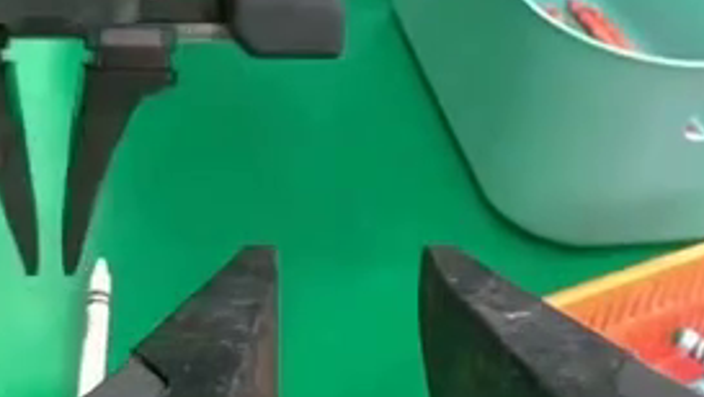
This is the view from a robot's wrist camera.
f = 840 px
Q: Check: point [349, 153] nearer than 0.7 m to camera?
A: Yes
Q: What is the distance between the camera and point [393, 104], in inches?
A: 18.5 in
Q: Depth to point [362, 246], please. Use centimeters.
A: 38.6 cm
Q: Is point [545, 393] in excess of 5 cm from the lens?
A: Yes
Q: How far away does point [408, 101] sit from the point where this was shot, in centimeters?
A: 47.4 cm
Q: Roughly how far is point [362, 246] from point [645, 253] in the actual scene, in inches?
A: 5.3 in
